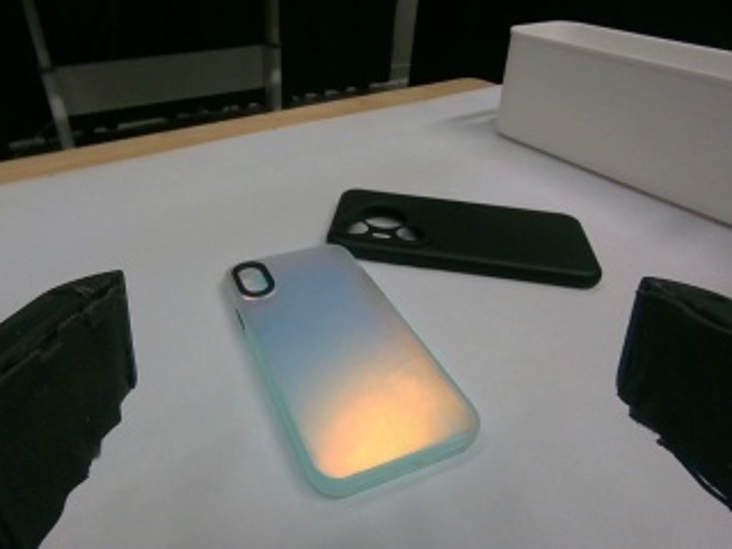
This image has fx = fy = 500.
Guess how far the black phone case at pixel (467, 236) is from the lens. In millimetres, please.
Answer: 312 mm
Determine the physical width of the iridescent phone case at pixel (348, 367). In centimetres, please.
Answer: 7.9 cm
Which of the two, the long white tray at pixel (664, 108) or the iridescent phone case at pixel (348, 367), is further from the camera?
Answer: the long white tray
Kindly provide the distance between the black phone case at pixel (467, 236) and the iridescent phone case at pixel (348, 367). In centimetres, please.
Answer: 13.1 cm
